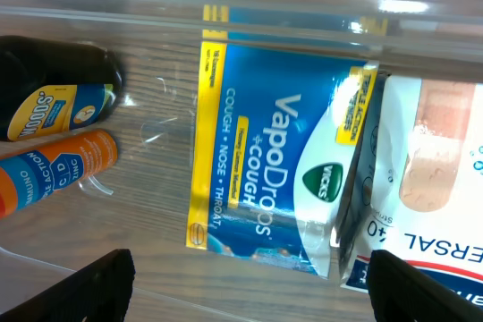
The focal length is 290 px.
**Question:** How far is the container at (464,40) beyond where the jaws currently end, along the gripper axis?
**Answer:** About 8.2 centimetres.

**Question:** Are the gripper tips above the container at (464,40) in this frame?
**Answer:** No.

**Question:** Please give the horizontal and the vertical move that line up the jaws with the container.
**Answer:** Correction is 10.7 centimetres right and 6.6 centimetres up.

